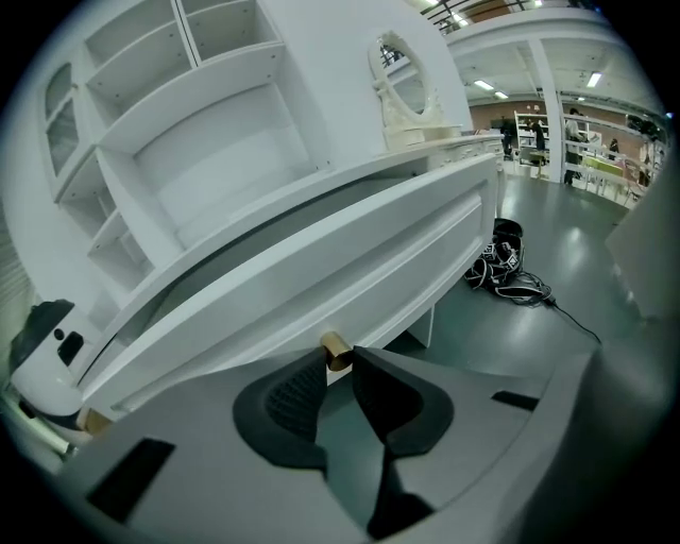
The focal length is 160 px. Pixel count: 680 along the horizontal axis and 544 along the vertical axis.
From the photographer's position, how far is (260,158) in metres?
0.61

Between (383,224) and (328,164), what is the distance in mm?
599

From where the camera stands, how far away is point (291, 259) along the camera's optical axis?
107 millimetres

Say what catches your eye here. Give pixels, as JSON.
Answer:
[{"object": "drawer", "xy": [371, 265]}]

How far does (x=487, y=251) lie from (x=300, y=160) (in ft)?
3.96

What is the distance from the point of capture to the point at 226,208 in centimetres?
61.6

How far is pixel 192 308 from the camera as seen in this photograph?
0.09 metres

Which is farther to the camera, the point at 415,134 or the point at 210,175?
the point at 415,134

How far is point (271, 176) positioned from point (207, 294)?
746mm

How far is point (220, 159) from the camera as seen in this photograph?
1.740 feet

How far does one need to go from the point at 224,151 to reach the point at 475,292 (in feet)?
4.92

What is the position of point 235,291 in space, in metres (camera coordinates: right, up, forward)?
(-0.071, -0.016, 0.099)

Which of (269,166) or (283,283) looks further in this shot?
(269,166)

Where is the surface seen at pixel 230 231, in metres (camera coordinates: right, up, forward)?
(-0.124, 0.042, 0.160)

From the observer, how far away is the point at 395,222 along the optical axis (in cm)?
13.0

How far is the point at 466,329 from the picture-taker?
0.67 metres

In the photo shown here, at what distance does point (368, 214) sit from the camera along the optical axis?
0.387 ft

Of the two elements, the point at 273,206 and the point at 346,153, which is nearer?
the point at 273,206
